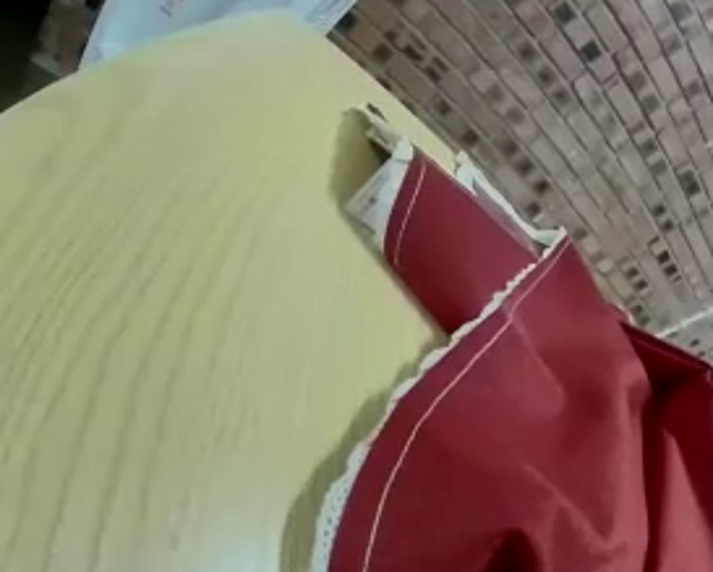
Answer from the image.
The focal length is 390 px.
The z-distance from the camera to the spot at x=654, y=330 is 1.241 m.
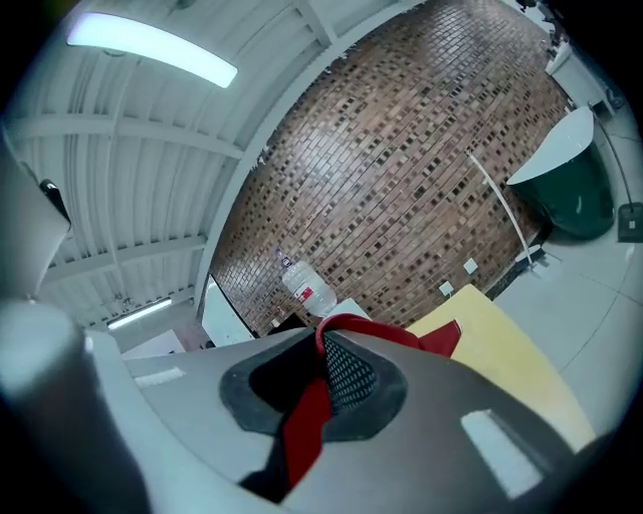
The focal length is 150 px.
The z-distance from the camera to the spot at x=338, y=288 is 1.313 m.
